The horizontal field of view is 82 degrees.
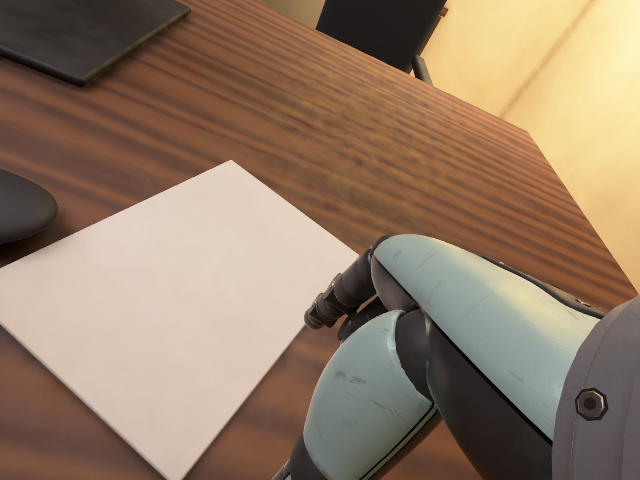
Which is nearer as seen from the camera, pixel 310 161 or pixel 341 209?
pixel 341 209

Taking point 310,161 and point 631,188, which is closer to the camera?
point 310,161

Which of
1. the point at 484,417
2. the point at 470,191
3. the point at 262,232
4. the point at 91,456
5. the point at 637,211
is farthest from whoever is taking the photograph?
the point at 637,211

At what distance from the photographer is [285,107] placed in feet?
1.997

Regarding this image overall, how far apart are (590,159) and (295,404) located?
7.320ft

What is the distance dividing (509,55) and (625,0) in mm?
635

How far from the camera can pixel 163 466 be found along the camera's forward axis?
226 millimetres

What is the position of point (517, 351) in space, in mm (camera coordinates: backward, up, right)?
(-62, -19, 33)

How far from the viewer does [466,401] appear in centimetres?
6.5

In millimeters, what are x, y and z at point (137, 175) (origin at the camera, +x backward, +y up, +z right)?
(-383, 68, -191)

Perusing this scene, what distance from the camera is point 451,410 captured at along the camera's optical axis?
6.8 centimetres

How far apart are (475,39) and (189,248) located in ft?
9.236

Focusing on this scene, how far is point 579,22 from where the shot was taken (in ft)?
7.690

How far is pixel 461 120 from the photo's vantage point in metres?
0.924

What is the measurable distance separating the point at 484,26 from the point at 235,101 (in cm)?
254.9

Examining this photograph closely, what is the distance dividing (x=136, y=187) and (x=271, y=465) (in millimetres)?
285

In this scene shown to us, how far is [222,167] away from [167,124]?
0.097m

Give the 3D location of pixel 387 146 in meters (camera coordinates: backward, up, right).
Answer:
(-0.659, 0.169, 0.122)

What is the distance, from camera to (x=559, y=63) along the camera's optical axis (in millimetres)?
2393

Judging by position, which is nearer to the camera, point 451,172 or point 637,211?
point 451,172

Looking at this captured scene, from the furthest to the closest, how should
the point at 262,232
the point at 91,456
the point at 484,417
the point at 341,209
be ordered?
the point at 341,209, the point at 262,232, the point at 91,456, the point at 484,417

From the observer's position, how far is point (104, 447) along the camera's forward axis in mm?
225

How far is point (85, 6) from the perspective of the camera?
54.5 centimetres
